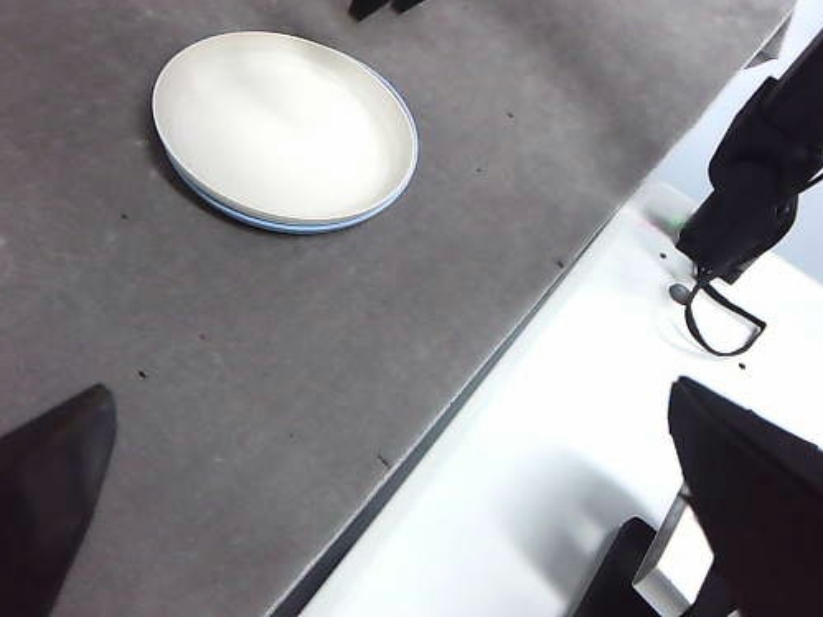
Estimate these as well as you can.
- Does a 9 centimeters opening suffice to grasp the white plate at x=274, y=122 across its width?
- no
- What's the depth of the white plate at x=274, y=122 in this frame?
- 599 millimeters, roughly.
